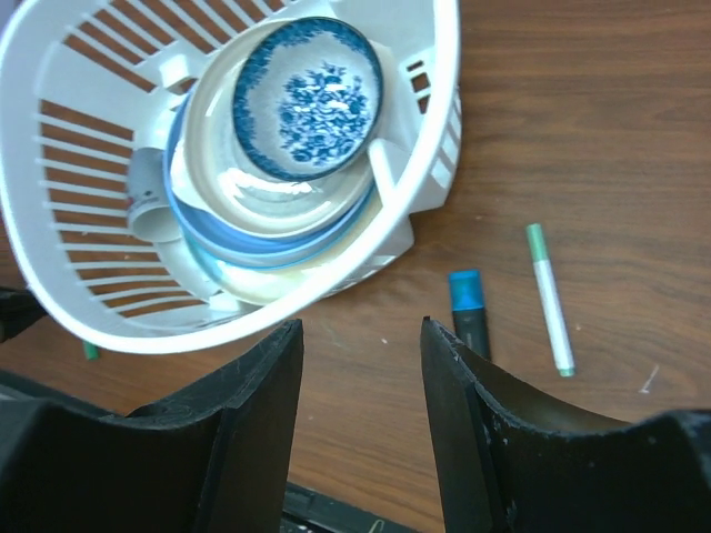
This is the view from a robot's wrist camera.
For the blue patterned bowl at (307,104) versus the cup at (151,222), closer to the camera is the blue patterned bowl.
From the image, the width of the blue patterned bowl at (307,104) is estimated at 10.8 cm.
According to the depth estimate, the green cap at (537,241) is 35.1 cm from the camera.
